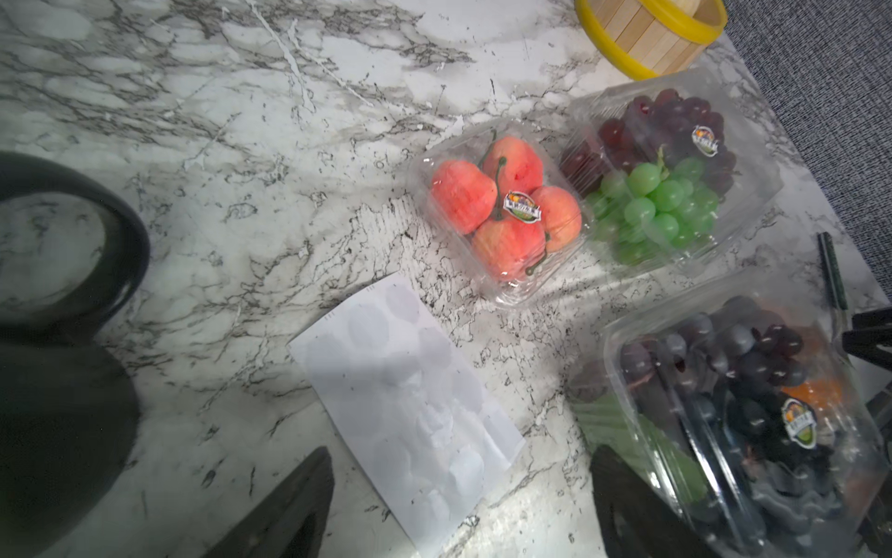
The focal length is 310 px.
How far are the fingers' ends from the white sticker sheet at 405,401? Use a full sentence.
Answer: The separation between the fingertips and the white sticker sheet at 405,401 measures 7 cm.
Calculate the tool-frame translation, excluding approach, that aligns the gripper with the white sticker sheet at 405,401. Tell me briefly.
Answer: Move the gripper 3 cm left and 3 cm down.
